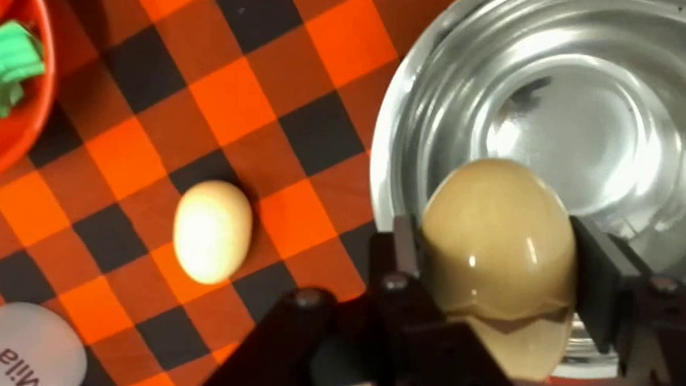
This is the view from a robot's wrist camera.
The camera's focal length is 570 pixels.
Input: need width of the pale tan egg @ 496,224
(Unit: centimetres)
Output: 4.0 cm
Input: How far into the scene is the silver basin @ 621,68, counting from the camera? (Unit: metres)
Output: 0.301 m
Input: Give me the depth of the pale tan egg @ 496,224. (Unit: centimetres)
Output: 14.9 cm
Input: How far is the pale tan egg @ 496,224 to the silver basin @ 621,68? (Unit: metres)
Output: 0.194 m
